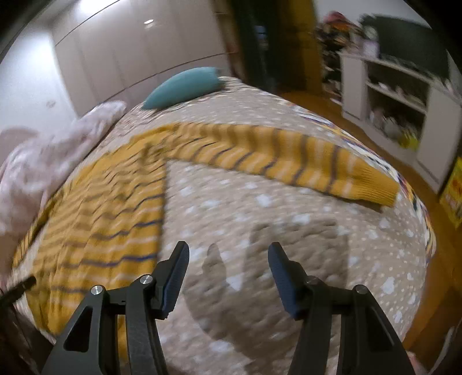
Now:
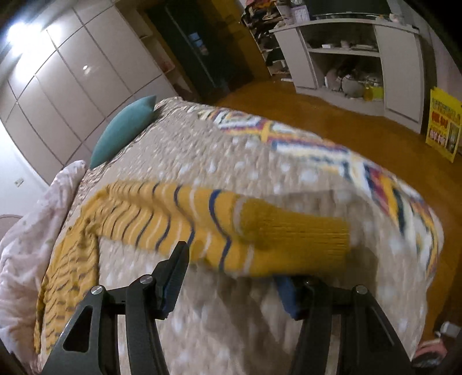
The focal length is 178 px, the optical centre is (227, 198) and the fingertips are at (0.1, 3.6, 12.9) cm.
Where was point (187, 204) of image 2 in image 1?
[313, 147]
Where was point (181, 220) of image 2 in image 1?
[292, 159]
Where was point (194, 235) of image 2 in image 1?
[303, 170]
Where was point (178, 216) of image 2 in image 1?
[290, 156]
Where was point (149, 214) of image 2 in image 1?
[247, 150]
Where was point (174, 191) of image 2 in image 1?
[300, 137]
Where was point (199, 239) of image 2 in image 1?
[308, 171]
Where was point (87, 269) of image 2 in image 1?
[150, 181]
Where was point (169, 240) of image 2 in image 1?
[276, 169]
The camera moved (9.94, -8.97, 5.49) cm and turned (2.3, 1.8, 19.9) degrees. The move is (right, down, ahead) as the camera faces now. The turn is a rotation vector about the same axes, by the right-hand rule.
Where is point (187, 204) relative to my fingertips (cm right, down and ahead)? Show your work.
Same point in image 1: (313, 147)
Lens distortion: too large to triangulate
Depth ≈ 13.4 cm
Right of the camera = (x − centre x) × depth / focal length = (187 − 227) × 13.4 / 178 = -3.0 cm
Down from the camera = (y − centre y) × depth / focal length = (204 − 198) × 13.4 / 178 = 0.5 cm
From the fingertips = (right, down, depth) − fingertips = (-3.0, 0.5, 13.4) − (0.1, 3.6, 12.9) = (-3.1, -3.1, 0.5) cm
Would the fingertips close on that exact spot? no
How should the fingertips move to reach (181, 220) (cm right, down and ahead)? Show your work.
Same point in image 1: (292, 159)
Lens distortion: small
With the camera's turn undone = (292, 159) rotated by (-2.3, -1.8, -19.9) degrees = (270, 148)
Parallax in x = 270 − 181 = 89 px
Pixels from centre = 270 − 227 = 43 px
Depth = (focal length × move right − pixels from centre × move ahead) / parallax = (178 × 9.94 − 43 × 5.49) / 89 = (1769.32 − 236.07) / 89 = 1533.25 / 89 = 17.2 cm
Right of the camera ≈ -4.6 cm
Down from the camera ≈ 2.2 cm
From the fingertips = (right, down, depth) − fingertips = (-4.6, 2.2, 17.2) − (0.1, 3.6, 12.9) = (-4.7, -1.4, 4.3) cm
Would the fingertips close on that exact spot? no
